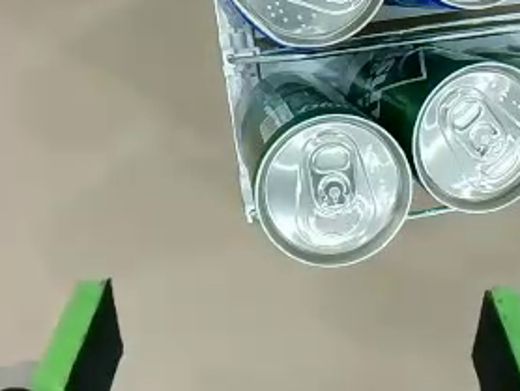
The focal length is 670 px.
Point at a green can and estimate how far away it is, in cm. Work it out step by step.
Pixel: (330, 174)
Edge pixels: (253, 185), (396, 147)
Apparent size = √((396 - 253)² + (185 - 147)²) = 148 px
Real size ≈ 4.7 cm
Depth = focal length × real size / apparent size = 670 × 4.7 / 148 = 21.3 cm
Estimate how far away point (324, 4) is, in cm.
20.4
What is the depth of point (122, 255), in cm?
35.8
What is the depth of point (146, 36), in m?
0.339
